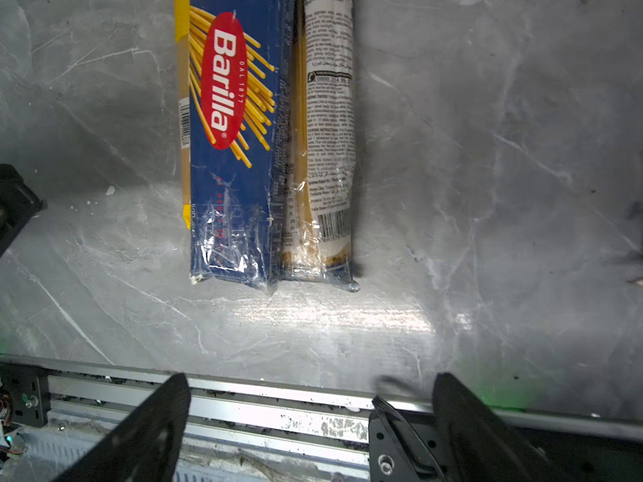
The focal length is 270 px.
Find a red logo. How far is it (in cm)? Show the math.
Location: (223, 74)
Edge pixels: (201, 80), (246, 81)
Apparent span = √((246 - 201)² + (81 - 80)²) = 45 px
Real span ≈ 3.2 cm
Depth = focal length · real span / apparent span = 270 · 3.2 / 45 = 19.2 cm
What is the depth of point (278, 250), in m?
0.210
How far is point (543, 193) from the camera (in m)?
0.193
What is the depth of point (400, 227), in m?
0.221
